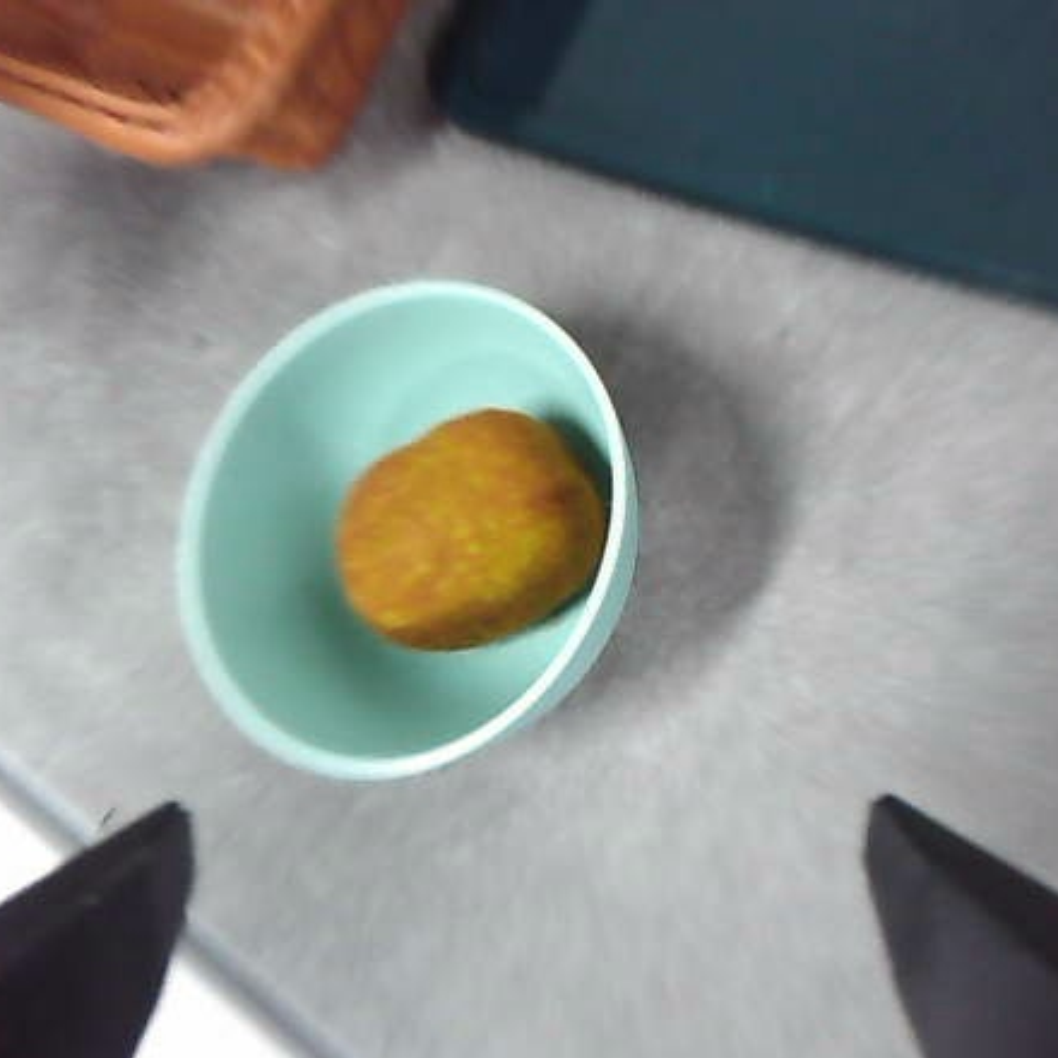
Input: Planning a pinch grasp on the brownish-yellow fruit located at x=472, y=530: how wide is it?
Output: 67 millimetres
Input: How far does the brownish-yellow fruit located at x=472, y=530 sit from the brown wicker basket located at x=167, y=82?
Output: 243 millimetres
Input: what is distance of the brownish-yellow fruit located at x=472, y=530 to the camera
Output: 261 millimetres
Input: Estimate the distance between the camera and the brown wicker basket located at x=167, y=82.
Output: 393 millimetres
